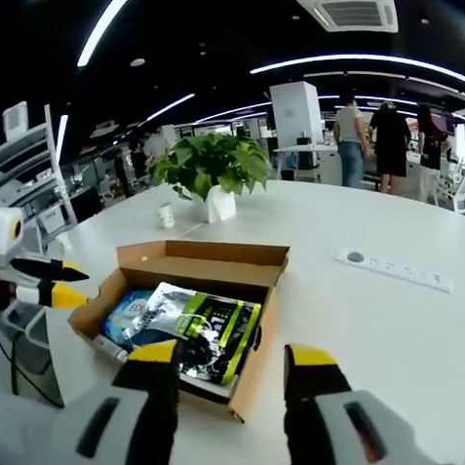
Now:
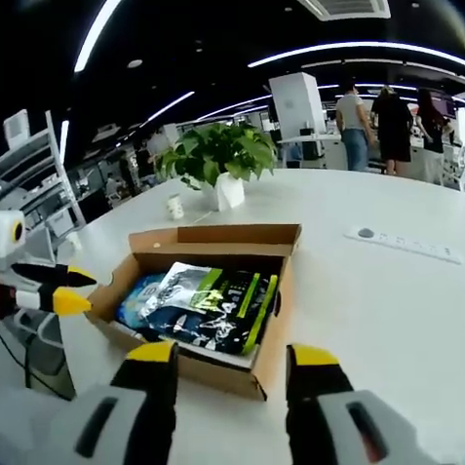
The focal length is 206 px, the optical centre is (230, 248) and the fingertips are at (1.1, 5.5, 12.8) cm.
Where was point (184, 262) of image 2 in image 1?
[170, 283]
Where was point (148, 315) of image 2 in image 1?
[132, 336]
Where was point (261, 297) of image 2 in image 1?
[243, 327]
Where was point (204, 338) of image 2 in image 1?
[186, 365]
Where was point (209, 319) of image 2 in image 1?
[191, 346]
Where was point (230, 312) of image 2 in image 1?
[212, 340]
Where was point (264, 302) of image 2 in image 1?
[246, 332]
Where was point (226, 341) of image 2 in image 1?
[207, 370]
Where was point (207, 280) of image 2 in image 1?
[191, 304]
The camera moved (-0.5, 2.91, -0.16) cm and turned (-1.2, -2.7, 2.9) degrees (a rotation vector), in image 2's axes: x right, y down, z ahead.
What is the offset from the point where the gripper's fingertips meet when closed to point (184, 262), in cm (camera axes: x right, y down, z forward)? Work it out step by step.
In image 1: (170, 283)
Lens distortion: small
With the camera's turn undone = (170, 283) rotated by (1.2, 2.7, -2.9) degrees = (182, 281)
Parallax in y = 281 - 262 = 19 px
Pixels from centre = 281 - 248 = 33 px
Depth = (focal length × move down - pixels from centre × move ahead) / parallax = (206 × 2.91 - 33 × (-0.16)) / 19 = (599.46 - (-5.28)) / 19 = 604.74 / 19 = 31.8 cm
Right of the camera ≈ -7.3 cm
Down from the camera ≈ 2.2 cm
Offset = (right, down, depth) - fingertips = (-7.3, 2.2, 31.8) - (1.1, 5.5, 12.8) = (-8.4, -3.3, 19.0) cm
Between the fingers? no
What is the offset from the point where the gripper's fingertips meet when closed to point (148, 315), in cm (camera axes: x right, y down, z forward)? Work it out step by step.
In image 1: (132, 336)
Lens distortion: too large to triangulate
Depth by eye ≈ 23.2 cm
Right of the camera ≈ -10.2 cm
Down from the camera ≈ 8.3 cm
Offset = (right, down, depth) - fingertips = (-10.2, 8.3, 23.2) - (1.1, 5.5, 12.8) = (-11.3, 2.8, 10.4) cm
Between the fingers? no
